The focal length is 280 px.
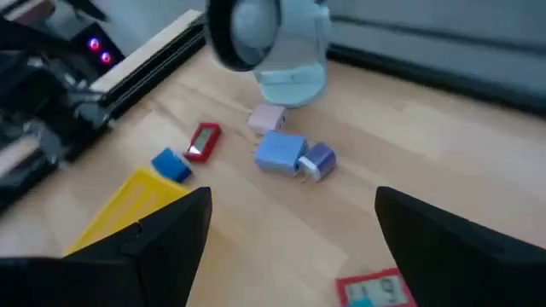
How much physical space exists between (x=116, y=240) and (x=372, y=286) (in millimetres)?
239

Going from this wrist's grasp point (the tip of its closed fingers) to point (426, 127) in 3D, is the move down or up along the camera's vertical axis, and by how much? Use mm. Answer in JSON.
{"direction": "up", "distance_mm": 48}

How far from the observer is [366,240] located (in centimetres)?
27.7

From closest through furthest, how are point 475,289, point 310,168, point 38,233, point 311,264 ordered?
point 475,289
point 311,264
point 310,168
point 38,233

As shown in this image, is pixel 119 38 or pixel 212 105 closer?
pixel 212 105

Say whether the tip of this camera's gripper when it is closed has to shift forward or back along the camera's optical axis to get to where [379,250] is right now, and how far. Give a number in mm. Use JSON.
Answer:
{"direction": "forward", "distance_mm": 159}

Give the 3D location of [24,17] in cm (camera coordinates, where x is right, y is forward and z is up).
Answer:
(-118.8, 131.6, 64.6)

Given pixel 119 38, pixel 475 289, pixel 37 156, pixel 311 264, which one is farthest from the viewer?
pixel 119 38

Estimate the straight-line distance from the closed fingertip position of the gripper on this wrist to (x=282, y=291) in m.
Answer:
0.202

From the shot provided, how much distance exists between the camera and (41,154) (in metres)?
0.501

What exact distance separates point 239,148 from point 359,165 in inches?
6.59

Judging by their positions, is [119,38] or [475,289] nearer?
[475,289]

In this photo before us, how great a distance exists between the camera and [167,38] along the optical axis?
2.186 ft

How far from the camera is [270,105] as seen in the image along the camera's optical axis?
0.392m

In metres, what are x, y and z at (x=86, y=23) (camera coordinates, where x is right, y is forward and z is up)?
(-1.403, 2.065, 0.973)

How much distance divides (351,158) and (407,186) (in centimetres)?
6.9

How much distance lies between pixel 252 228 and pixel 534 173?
29.1 cm

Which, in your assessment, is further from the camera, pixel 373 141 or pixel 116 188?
pixel 116 188

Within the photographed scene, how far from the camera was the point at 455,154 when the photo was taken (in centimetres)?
30.0

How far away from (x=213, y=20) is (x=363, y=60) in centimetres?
22.0

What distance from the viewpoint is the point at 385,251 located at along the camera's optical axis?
0.266m

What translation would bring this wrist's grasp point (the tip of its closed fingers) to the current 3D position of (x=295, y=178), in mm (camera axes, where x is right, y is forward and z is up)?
(18, 233, -14)

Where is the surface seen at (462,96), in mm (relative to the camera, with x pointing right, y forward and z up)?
(235, 339, 69)

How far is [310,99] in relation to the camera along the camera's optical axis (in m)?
0.407

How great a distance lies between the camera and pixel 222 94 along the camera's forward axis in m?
0.483

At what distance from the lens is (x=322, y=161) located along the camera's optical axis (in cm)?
31.5

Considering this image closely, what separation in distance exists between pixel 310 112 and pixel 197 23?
39.1cm
